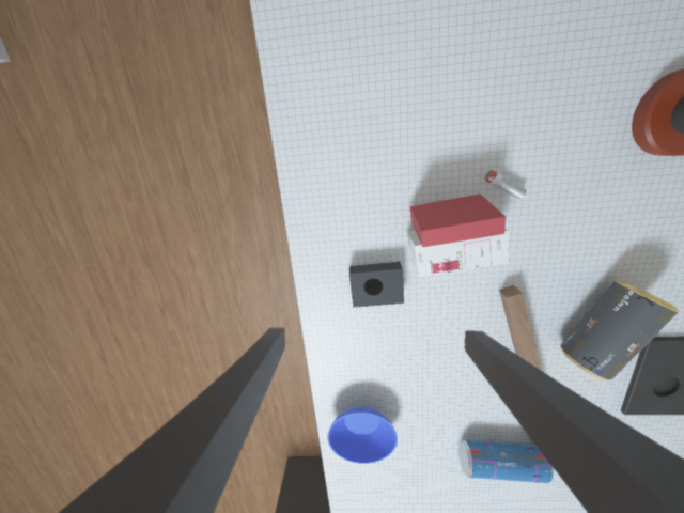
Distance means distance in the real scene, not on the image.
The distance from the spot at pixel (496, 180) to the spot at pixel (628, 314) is 232 millimeters.
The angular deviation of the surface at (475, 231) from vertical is 79°.
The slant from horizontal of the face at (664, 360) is 0°.
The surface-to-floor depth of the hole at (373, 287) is 21 millimeters.
